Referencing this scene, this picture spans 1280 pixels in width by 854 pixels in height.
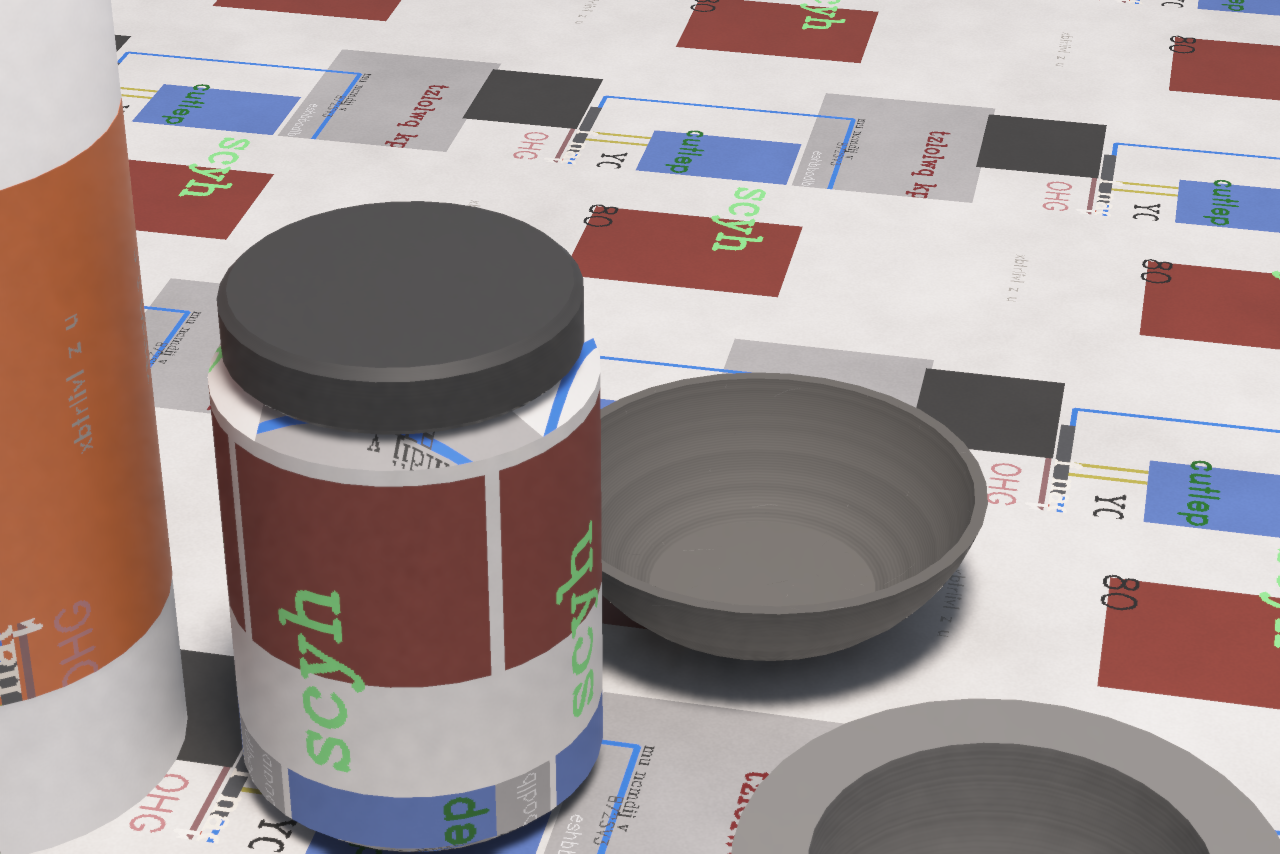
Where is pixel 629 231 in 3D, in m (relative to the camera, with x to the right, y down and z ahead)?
(-0.003, -0.059, 0.832)

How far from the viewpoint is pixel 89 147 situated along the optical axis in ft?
1.733

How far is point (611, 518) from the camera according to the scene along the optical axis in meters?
0.674

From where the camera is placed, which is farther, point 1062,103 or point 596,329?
point 1062,103

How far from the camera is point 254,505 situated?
1.805 ft

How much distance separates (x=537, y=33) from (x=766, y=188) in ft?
0.462

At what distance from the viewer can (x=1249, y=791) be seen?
60.7 centimetres

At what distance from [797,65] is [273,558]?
43.0 centimetres

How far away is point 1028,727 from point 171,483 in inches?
10.30

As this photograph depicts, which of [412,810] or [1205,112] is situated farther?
[1205,112]

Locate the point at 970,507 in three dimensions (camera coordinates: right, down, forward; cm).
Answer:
(7.8, 1.9, 64.9)

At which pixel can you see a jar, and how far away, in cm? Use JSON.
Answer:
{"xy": [411, 521], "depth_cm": 53.8}

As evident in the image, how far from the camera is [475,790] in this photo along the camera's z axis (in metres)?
0.576

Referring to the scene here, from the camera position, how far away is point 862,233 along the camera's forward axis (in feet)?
2.728

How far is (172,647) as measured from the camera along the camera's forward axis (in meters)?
0.607

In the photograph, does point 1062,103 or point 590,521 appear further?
point 1062,103

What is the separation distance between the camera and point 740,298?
797 millimetres

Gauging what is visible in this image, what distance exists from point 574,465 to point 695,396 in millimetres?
141
